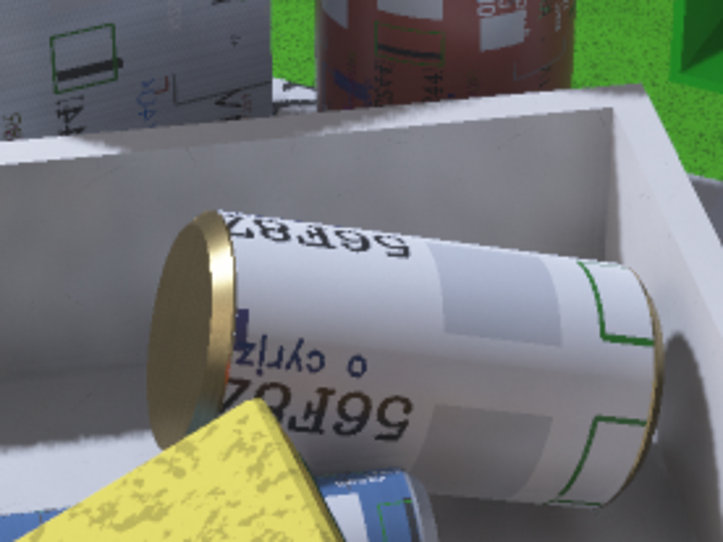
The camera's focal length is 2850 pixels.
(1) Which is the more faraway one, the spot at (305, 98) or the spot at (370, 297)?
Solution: spot at (305, 98)
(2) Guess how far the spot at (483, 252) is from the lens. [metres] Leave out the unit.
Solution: 0.740
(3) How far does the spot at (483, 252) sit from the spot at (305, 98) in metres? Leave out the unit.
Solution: 0.227
